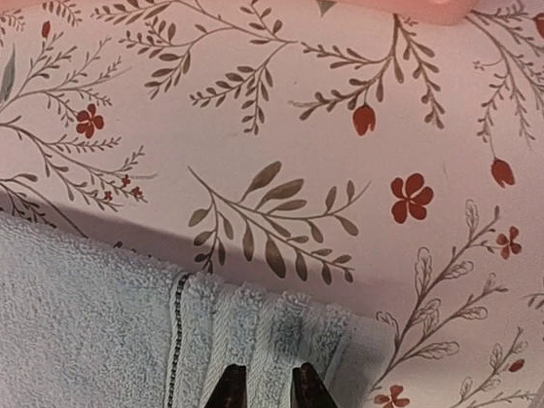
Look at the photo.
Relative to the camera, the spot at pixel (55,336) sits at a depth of 0.119m.
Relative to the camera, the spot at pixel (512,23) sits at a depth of 0.098m.
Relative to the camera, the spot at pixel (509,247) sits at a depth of 0.103m.
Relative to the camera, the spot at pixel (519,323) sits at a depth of 0.103m.
